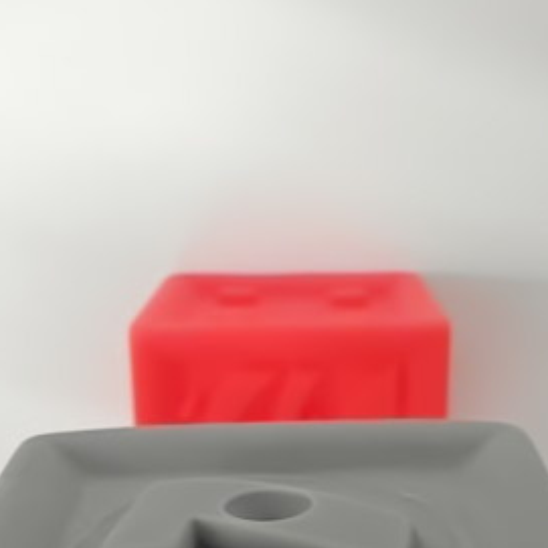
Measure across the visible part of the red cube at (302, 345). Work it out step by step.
True span ≈ 5.3 cm
Edge pixels: (132, 349), (447, 342)
Span in pixels = √((447 − 132)² + (349 − 342)²) = 315 px
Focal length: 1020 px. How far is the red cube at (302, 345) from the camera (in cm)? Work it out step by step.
Depth = focal length × true span / span in pixels = 1020 × 5.3 / 315 = 17.2 cm
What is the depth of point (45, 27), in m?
0.21
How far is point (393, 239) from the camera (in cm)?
21.9
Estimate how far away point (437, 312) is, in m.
0.19
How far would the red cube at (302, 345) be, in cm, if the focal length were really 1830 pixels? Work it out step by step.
Depth = focal length × true span / span in pixels = 1830 × 5.3 / 315 = 30.8 cm
